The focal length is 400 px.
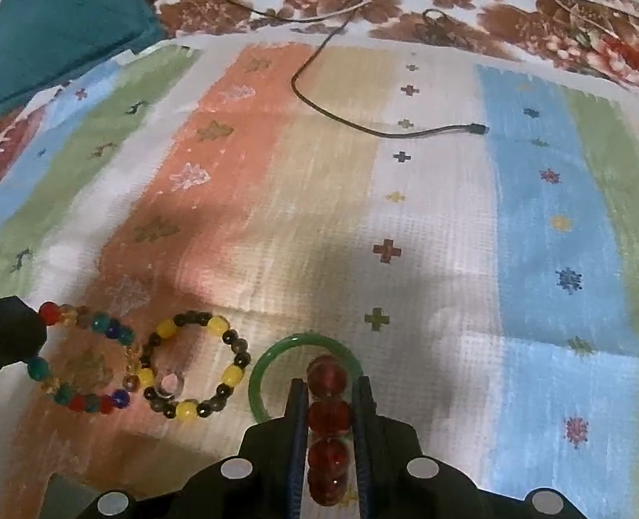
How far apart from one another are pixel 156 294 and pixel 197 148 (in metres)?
0.169

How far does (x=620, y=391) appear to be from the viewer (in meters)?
0.208

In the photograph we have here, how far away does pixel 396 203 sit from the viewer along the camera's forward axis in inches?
12.54

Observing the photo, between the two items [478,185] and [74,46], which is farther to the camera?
[74,46]

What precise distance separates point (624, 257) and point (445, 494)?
1.042 ft

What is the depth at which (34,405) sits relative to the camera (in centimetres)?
22.9

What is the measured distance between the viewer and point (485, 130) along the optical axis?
0.374m

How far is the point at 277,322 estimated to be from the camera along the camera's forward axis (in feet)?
0.876

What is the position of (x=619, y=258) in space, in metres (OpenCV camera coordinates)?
(0.251, -0.007, 0.272)

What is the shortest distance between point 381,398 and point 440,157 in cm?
22.8

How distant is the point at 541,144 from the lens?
1.180ft

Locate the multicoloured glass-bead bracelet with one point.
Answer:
(88, 366)

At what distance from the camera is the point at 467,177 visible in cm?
33.4

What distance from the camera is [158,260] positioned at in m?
0.303

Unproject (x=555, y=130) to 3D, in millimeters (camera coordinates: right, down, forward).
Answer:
(258, -149, 376)

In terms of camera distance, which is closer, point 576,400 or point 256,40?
point 576,400

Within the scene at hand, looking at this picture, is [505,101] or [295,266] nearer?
[295,266]

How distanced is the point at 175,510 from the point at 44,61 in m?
0.787
